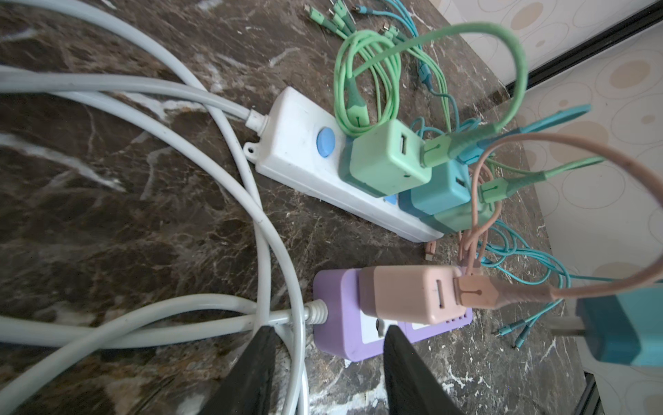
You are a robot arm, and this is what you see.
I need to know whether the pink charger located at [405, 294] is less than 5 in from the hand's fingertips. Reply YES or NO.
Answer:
YES
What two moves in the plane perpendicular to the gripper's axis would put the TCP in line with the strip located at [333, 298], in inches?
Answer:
0.2 in right / 0.9 in down
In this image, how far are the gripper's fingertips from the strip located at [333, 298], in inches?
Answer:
Approx. 1.9 in
